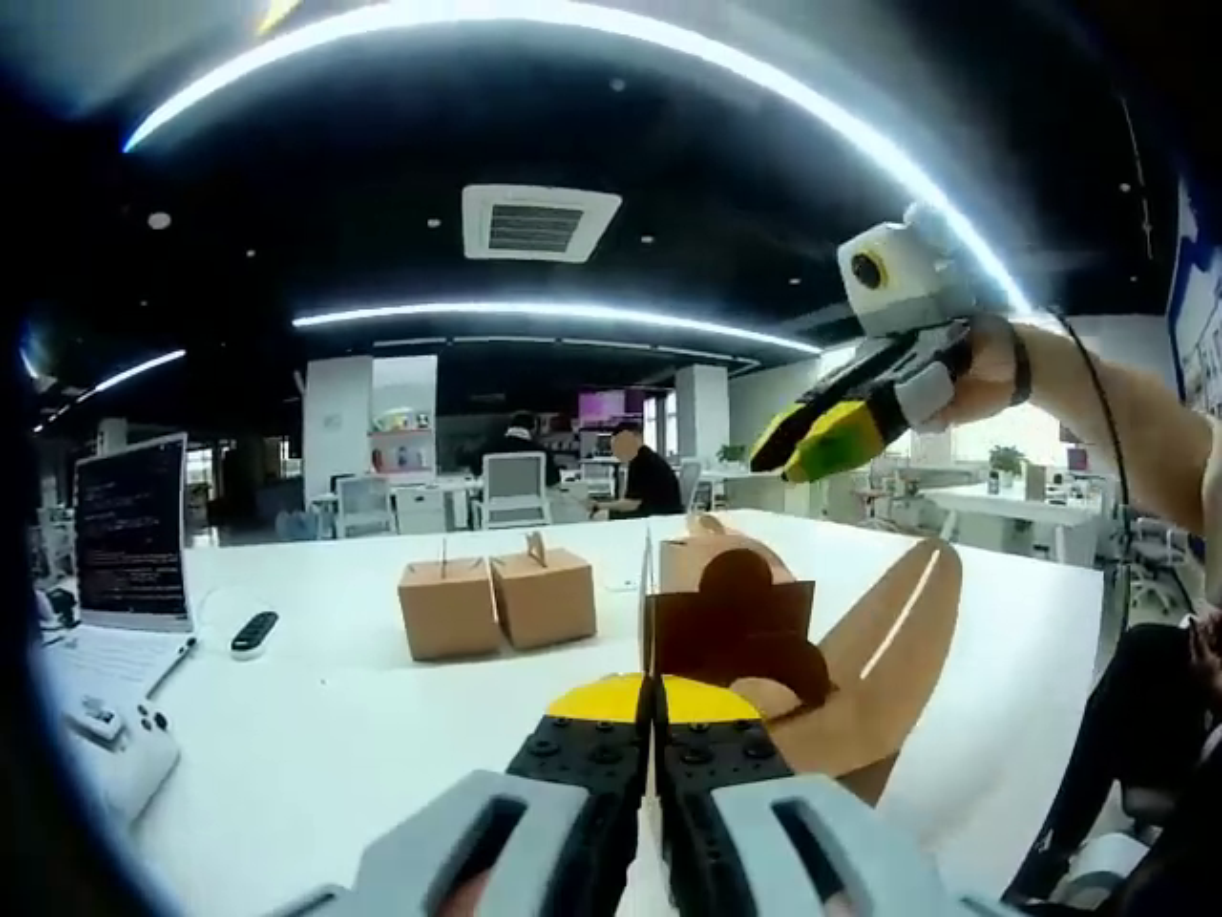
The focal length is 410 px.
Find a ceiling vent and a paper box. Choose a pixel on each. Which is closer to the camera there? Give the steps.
Ceiling vent: pixel (510, 220), depth ≈ 197.7 cm
Paper box: pixel (545, 583), depth ≈ 39.8 cm
Depths: 39.8 < 197.7
Closer: paper box
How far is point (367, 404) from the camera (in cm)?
410.3
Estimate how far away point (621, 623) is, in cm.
46.6
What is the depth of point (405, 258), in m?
2.27
